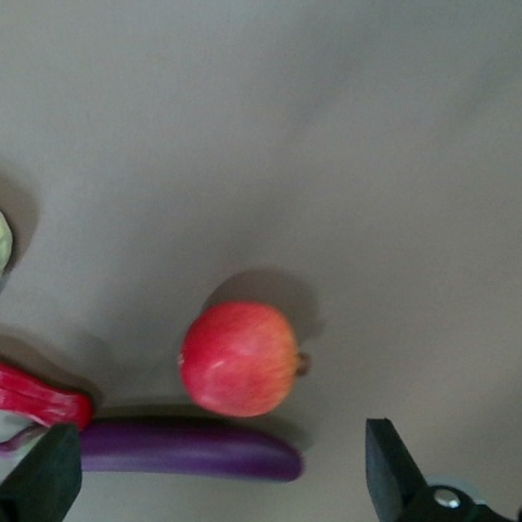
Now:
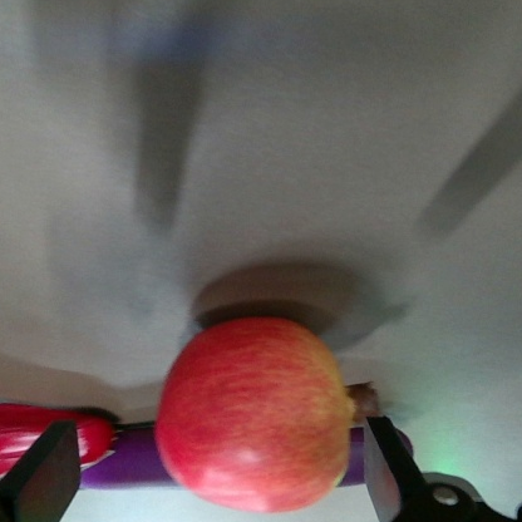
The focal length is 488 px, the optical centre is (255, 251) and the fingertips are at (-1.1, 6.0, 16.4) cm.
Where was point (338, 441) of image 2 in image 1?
[288, 372]
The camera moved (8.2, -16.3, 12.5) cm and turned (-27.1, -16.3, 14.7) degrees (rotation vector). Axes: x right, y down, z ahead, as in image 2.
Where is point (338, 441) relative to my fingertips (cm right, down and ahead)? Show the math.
Same point in image 1: (288, 372)
Lens distortion: small
Without the rotation = (288, 372) rotated by (27.1, 16.3, -14.7) degrees = (437, 105)
Parallax in y = 105 - 441 = -336 px
Pixels from centre = 105 - 251 = -146 px
Depth = (focal length * move down - pixels from centre * move ahead) / parallax = (488 * (-16.3) - (-146) * 12.5) / (-336) = (-7954.4 - (-1825)) / (-336) = -6129.4 / (-336) = 18.2 cm
Right of the camera = (x - centre x) * depth / focal length = (338 - 255) * 18.2 / 488 = 3.1 cm
Down from the camera = (y - centre y) * depth / focal length = (441 - 251) * 18.2 / 488 = 7.1 cm
From the fingertips = (right, down, depth) - fingertips = (3.1, 7.1, 18.2) - (-1.1, 6.0, 16.4) = (4.2, 1.1, 1.8) cm
Is that point where the fingertips would close? no
